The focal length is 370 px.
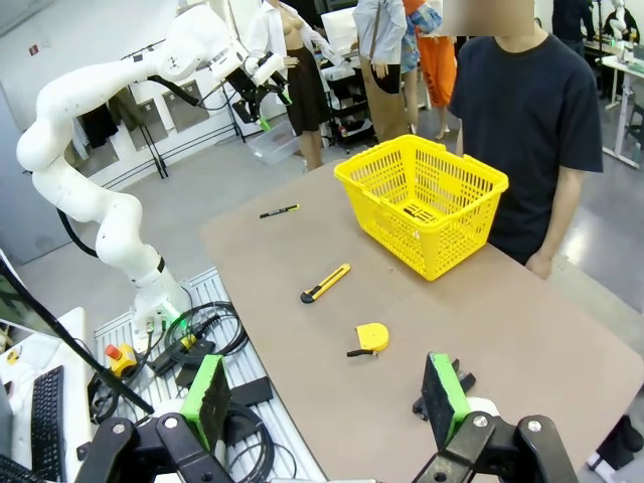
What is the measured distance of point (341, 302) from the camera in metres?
0.836

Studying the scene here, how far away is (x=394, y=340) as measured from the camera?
710 millimetres

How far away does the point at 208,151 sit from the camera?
14.548ft

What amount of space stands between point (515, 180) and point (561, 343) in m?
0.436

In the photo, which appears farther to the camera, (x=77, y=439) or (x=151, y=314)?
(x=151, y=314)

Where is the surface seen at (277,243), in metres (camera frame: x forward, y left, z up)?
(1.094, 0.118, 0.030)

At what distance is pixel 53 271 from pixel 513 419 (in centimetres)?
407.6

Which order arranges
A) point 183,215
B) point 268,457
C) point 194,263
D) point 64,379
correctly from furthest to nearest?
point 183,215 > point 194,263 > point 64,379 > point 268,457

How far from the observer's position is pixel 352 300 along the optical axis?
828 mm

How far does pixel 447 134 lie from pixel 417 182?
7.489 feet

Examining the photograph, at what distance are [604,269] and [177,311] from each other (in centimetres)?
202.1

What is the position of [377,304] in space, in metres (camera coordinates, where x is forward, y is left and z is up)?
(0.795, -0.135, -0.113)

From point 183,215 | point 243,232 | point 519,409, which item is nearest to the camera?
point 519,409

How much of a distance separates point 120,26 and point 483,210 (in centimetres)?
422.8

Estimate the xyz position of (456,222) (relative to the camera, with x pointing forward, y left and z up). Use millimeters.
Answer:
(697, -279, 60)

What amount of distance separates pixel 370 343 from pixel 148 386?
60.8cm

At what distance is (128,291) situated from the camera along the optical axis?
8.136ft

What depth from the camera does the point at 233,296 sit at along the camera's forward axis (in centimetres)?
97.8

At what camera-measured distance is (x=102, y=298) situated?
2.493 meters

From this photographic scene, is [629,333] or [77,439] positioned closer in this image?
[77,439]

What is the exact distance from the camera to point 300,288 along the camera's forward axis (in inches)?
36.11

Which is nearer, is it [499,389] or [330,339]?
[499,389]

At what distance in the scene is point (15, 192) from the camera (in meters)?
2.897
